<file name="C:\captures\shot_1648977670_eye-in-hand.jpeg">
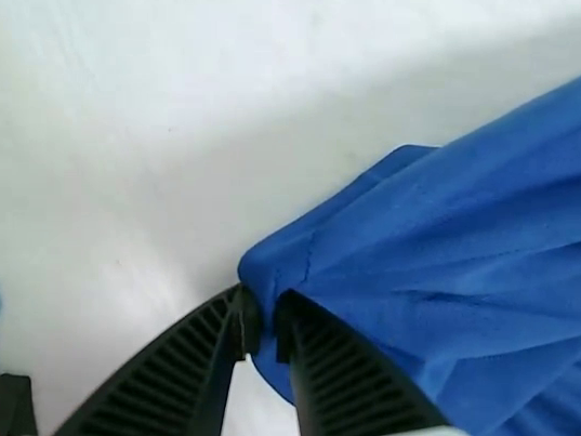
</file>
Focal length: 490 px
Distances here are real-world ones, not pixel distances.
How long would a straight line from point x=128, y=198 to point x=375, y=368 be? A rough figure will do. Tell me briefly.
roughly 11 cm

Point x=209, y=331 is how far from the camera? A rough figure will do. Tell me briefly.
It's about 11 cm away.

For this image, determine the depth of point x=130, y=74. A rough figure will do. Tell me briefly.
Estimated at 16 cm.

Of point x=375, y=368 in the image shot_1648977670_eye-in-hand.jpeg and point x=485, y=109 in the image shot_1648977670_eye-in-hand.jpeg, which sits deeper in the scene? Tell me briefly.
Point x=485, y=109 in the image shot_1648977670_eye-in-hand.jpeg, I'd say.

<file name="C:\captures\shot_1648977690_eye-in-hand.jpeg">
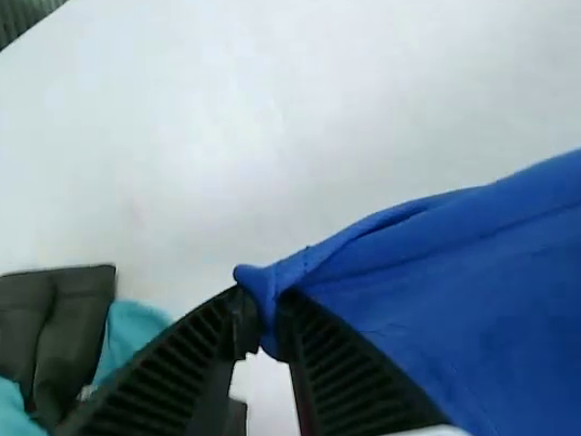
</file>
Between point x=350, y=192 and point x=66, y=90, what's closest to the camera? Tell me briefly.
Point x=350, y=192 is nearer the lens.

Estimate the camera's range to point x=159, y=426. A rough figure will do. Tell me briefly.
Maybe 8 cm.

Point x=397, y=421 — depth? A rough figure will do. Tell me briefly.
Maybe 8 cm.

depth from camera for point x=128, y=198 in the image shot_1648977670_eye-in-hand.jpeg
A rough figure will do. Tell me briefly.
Looks like 17 cm.

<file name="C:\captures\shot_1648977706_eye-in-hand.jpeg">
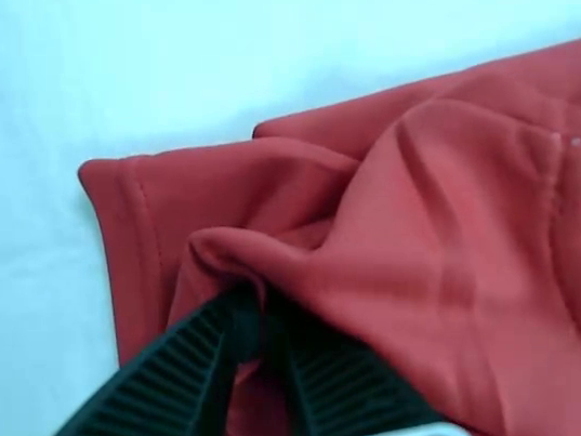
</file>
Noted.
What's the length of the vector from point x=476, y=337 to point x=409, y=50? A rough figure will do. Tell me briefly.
Around 8 cm, point to point.

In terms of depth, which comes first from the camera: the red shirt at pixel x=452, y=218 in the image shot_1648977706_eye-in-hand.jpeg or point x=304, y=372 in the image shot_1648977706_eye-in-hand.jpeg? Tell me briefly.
That would be point x=304, y=372 in the image shot_1648977706_eye-in-hand.jpeg.

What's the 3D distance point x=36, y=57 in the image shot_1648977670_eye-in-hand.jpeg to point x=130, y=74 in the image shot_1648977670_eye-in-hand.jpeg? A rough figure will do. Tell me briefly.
Somewhere around 3 cm.

